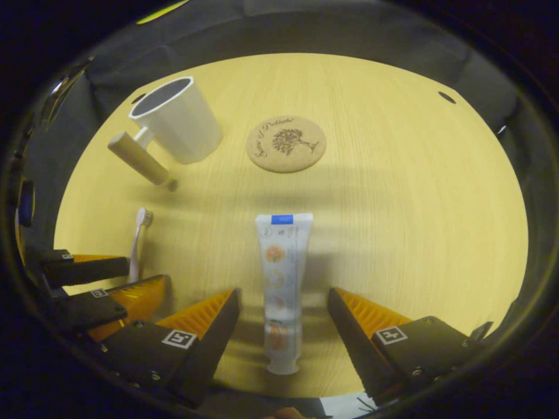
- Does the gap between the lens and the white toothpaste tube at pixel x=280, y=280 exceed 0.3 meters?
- no
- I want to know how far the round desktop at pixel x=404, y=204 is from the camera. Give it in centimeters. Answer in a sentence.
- The estimated depth of the round desktop at pixel x=404, y=204 from the camera is 16.4 centimeters.
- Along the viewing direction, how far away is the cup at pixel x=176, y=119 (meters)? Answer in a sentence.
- The camera is separated from the cup at pixel x=176, y=119 by 0.134 meters.
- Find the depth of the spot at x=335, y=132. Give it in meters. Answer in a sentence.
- From where the picture was taken, the spot at x=335, y=132 is about 0.203 meters away.
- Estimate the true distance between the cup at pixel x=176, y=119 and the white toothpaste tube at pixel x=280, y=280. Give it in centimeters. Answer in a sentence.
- As the crow flies, the cup at pixel x=176, y=119 to the white toothpaste tube at pixel x=280, y=280 is 18.5 centimeters.
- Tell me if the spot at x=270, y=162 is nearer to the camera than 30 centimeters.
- yes
